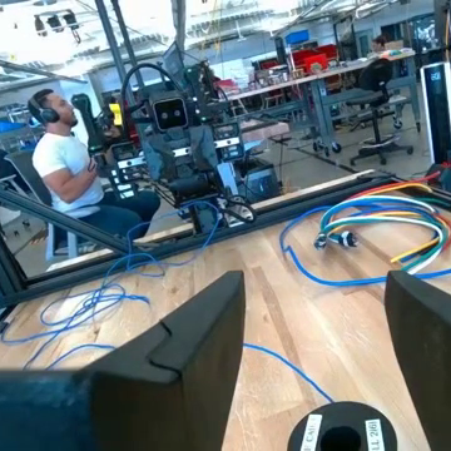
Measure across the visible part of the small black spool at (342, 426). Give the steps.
Actual size ≈ 6.2 cm
Edge pixels: (296, 426), (391, 426)
Apparent size = 391 - 296 = 95 px
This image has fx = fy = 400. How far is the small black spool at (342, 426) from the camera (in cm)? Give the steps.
Distance = focal length × actual size / apparent size = 400 × 6.2 / 95 = 26.1 cm
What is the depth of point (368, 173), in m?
0.78
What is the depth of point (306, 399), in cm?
29.9
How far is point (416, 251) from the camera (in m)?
0.47
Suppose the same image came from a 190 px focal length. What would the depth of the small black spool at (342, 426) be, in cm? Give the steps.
Distance = focal length × actual size / apparent size = 190 × 6.2 / 95 = 12.4 cm
